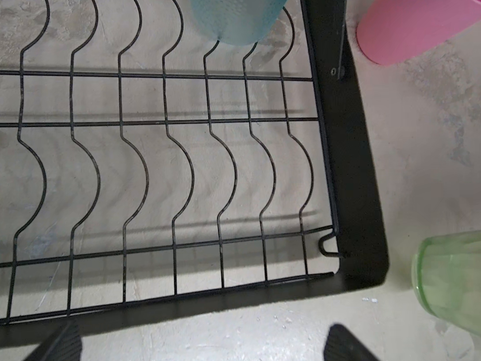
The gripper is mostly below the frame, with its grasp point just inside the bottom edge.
Is the dividers at (147, 181) leftward or rightward of the gripper?
left
depth of the dividers at (147, 181)
No need to be exact.
approx. 0.24m
